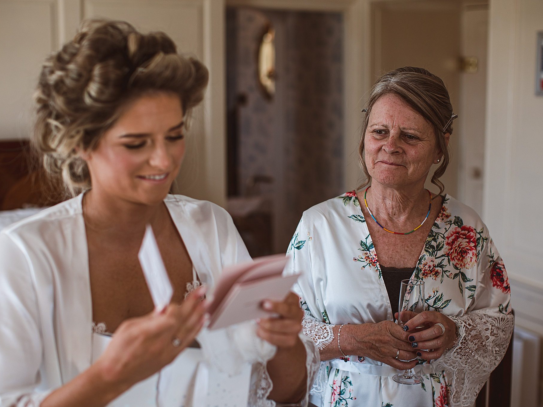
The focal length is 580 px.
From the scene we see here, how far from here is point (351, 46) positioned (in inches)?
183

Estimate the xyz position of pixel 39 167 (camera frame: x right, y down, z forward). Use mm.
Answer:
(-589, -91, 1480)

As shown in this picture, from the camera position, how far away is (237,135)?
6156mm

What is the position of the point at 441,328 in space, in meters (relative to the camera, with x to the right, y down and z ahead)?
(0.48, 0.35, 1.61)

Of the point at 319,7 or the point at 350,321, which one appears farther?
the point at 319,7

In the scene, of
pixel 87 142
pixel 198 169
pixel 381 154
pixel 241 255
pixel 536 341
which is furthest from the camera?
pixel 198 169

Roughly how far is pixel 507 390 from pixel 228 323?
1.33 m

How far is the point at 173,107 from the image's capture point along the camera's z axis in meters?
1.12

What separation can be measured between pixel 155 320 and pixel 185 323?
57 millimetres

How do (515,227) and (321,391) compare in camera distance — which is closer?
(321,391)

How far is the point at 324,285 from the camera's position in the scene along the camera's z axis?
68.9 inches

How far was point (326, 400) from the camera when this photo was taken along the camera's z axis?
176 cm

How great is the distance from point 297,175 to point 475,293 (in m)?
4.38

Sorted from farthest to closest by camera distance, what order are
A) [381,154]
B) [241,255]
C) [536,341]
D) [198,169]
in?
[198,169] → [536,341] → [381,154] → [241,255]

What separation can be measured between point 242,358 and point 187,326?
24 cm

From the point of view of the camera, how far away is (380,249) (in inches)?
69.8

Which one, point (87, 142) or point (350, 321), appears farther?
point (350, 321)

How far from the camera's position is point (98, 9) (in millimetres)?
3632

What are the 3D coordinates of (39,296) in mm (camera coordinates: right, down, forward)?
(-430, 173, 1082)

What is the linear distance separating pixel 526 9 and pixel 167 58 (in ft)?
8.70

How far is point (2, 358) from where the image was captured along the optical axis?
1.04 meters

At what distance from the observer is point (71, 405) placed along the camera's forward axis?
39.7 inches

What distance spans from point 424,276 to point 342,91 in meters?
3.55
